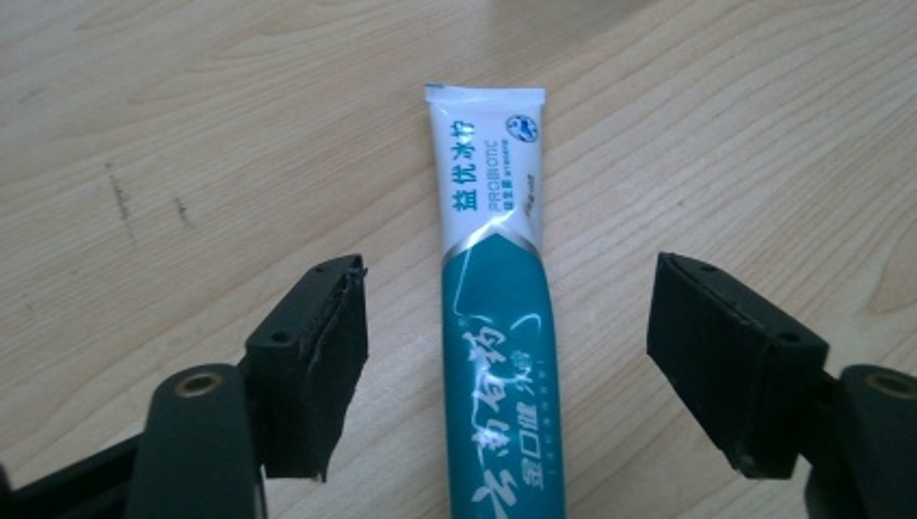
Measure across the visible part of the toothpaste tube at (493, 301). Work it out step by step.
True size ≈ 3.4 cm
Opposite edges: (442, 304), (550, 298)
Size in pixels = sqrt((550 - 442)^2 + (304 - 298)^2) = 108 px
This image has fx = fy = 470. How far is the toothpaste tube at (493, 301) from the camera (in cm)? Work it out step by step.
Distance = focal length * true size / size in pixels = 470 * 3.4 / 108 = 14.8 cm
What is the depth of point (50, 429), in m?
0.16
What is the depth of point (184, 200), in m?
0.19
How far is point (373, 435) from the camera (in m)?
0.15
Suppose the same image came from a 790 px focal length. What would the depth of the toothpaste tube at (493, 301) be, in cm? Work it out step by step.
Distance = focal length * true size / size in pixels = 790 * 3.4 / 108 = 24.9 cm
